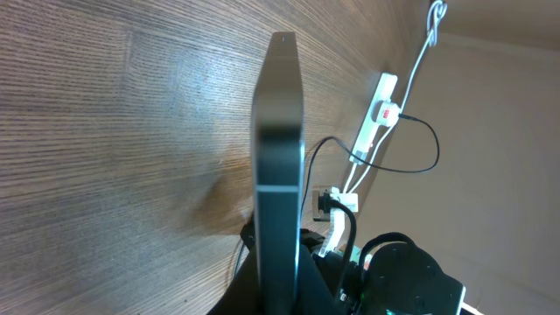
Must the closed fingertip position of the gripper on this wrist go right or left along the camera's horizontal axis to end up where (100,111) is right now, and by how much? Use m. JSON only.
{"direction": "left", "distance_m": 0.103}

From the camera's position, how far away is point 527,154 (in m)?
0.77

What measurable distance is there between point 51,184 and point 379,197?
0.96 meters

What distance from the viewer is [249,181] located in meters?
0.32

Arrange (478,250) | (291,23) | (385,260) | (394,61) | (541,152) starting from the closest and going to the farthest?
(385,260) → (291,23) → (394,61) → (541,152) → (478,250)

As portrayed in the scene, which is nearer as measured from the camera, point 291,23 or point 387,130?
point 291,23

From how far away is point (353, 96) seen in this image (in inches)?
19.48

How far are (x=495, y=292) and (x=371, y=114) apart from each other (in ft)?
2.38

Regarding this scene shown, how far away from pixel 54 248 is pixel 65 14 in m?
0.13

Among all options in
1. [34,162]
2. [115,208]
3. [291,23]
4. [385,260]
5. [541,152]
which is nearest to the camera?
[34,162]

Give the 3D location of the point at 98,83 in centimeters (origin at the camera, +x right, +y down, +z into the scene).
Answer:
(-10.0, -4.1, 15.5)

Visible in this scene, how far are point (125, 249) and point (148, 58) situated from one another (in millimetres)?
143

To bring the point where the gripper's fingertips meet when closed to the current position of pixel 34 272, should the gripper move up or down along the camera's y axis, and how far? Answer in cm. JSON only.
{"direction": "down", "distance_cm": 3.4}

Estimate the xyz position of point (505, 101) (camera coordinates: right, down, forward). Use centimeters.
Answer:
(62.6, -16.0, 78.2)

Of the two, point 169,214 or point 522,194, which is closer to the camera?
point 169,214

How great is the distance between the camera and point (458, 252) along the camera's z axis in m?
0.89

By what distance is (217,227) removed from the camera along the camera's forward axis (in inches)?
12.02

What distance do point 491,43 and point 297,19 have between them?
0.78 meters

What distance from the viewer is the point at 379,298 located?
21.3 cm

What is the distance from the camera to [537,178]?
2.526 feet

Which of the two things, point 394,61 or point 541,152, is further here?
point 541,152

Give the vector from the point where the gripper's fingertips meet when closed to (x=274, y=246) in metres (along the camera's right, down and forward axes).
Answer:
(0.000, -0.016, -0.037)

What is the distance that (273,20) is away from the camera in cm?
25.2

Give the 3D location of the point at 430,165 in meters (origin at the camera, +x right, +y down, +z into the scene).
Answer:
(0.474, 0.023, 0.890)

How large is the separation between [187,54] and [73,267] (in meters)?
0.16

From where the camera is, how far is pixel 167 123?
0.666 ft

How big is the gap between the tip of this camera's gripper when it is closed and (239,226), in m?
0.26
